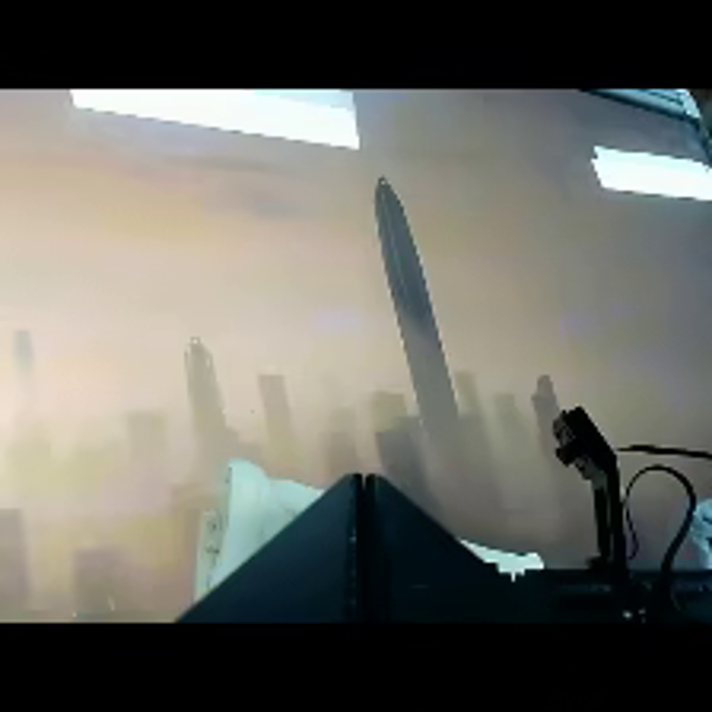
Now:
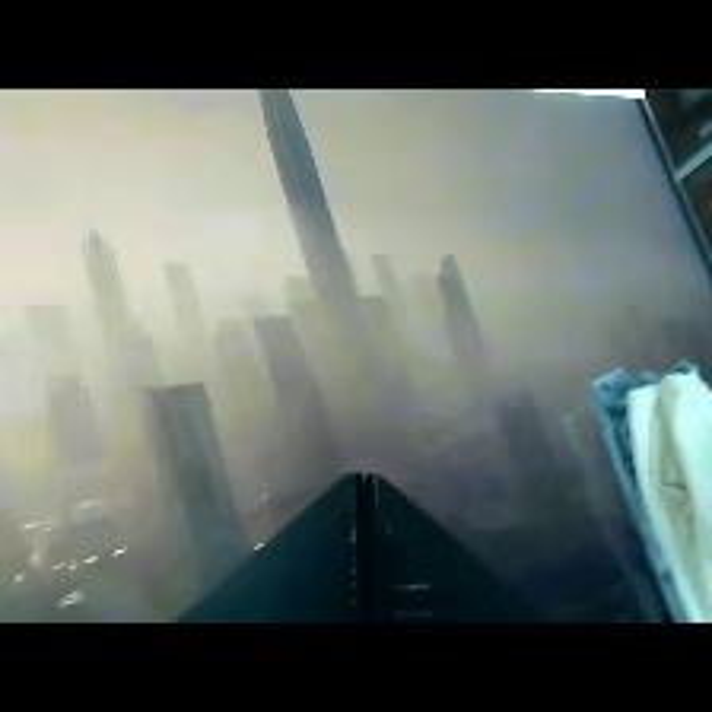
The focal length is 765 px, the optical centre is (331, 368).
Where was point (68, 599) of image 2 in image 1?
out of view
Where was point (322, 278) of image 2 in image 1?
[430, 397]
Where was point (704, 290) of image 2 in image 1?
out of view
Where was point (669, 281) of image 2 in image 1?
out of view
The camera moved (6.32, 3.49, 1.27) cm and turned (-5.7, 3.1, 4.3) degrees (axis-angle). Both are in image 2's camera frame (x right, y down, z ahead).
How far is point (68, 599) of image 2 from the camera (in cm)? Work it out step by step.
Match in image 1: out of view, so can't triangulate
Depth by eye ≈ 51.1 cm
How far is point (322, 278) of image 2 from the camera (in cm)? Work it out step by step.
Match in image 1: (430, 397)
Lens distortion: small
With the camera's turn undone = (430, 397) rotated by (5.7, -3.1, -4.3) degrees = (387, 315)
Parallax in x = 387 - 322 = 65 px
Pixels from centre = 387 - 331 = 56 px
Depth = (focal length × move right - pixels from centre × move ahead) / parallax = (765 × 6.32 - 56 × 1.27) / 65 = (4834.8 - 71.12) / 65 = 4763.68 / 65 = 73.3 cm
